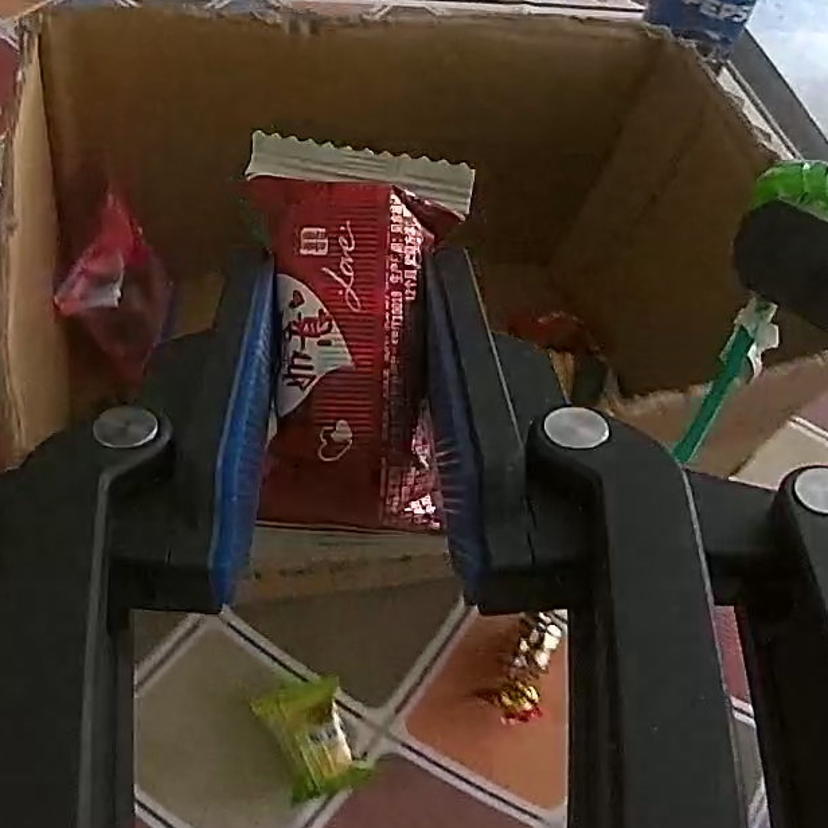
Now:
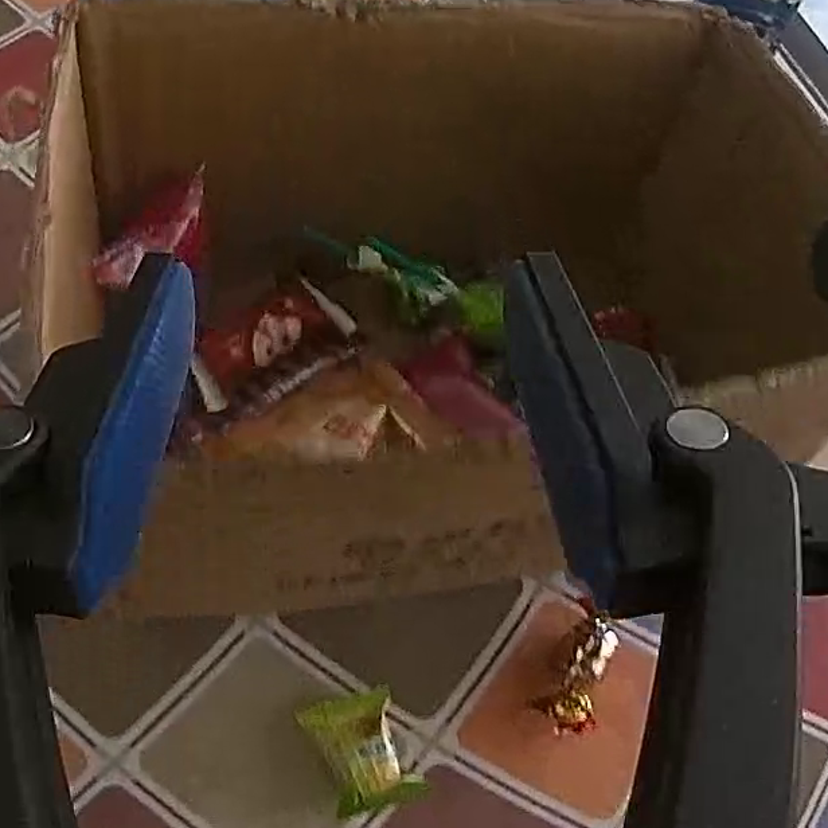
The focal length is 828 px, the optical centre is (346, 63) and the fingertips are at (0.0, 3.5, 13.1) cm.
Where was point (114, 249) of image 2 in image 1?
[83, 254]
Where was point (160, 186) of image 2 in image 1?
[117, 191]
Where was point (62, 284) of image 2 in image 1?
[27, 287]
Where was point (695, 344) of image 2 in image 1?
[635, 348]
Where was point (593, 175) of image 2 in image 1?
[536, 186]
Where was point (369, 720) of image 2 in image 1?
[320, 708]
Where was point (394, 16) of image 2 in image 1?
[346, 31]
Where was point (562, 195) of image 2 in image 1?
[505, 205]
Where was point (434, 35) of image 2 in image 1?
[385, 50]
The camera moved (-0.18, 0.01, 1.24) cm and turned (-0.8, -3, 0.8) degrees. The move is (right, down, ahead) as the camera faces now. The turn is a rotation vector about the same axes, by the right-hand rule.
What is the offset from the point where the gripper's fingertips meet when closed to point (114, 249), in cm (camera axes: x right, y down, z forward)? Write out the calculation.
Match in image 1: (83, 254)
Lens distortion: too large to triangulate
Estimated depth ≈ 25.8 cm
Right of the camera ≈ -7.5 cm
Down from the camera ≈ 6.1 cm
From the fingertips = (right, down, depth) - fingertips = (-7.5, 6.1, 25.8) - (0.0, 3.5, 13.1) = (-7.5, 2.6, 12.7) cm
If I closed now, would that point be between the fingertips? no
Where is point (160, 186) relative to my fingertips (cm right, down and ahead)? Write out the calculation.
Match in image 1: (117, 191)
Lens distortion: small
With the camera's turn undone = (117, 191) rotated by (0.8, 3, -0.8) degrees = (165, 180)
Shift in y = 180 - 186 = -6 px, too small to triangulate
Estimated depth ≈ 28.7 cm
Right of the camera ≈ -6.6 cm
Down from the camera ≈ 4.4 cm
From the fingertips = (right, down, depth) - fingertips = (-6.6, 4.4, 28.7) - (0.0, 3.5, 13.1) = (-6.6, 0.9, 15.6) cm
If I closed now, would that point be between the fingertips? no
